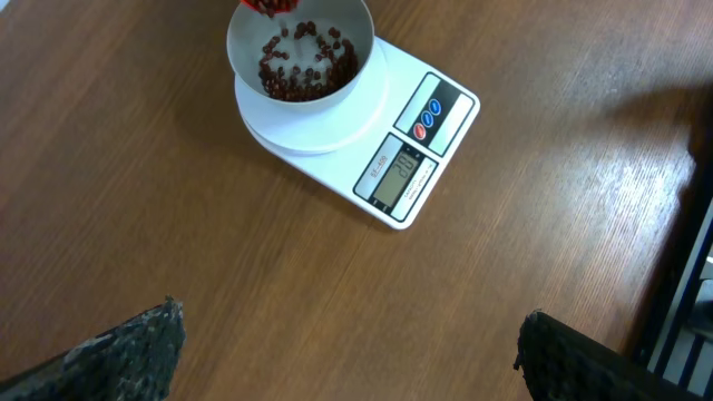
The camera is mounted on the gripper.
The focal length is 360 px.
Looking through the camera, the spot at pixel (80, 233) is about 0.357 m away.
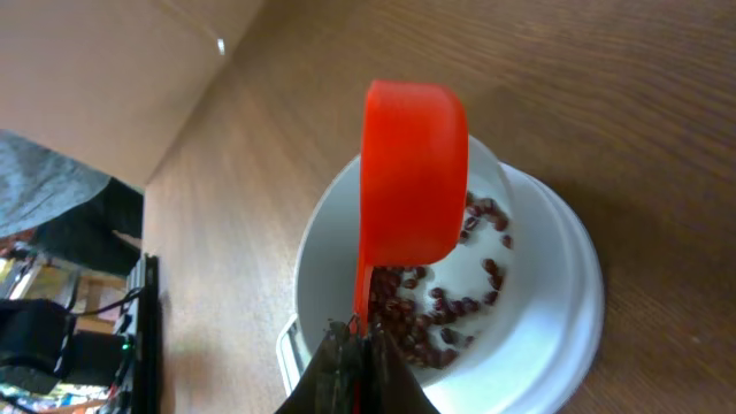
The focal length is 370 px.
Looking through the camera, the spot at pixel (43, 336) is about 0.402 m away.
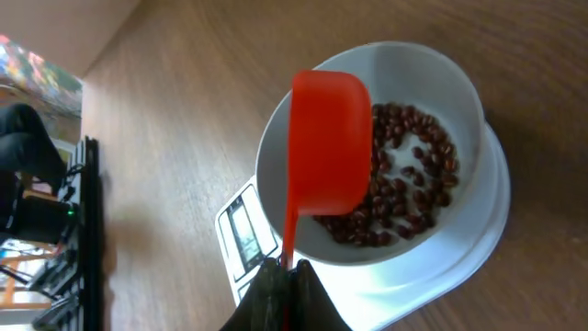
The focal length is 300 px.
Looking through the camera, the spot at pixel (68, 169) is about 0.544 m away.
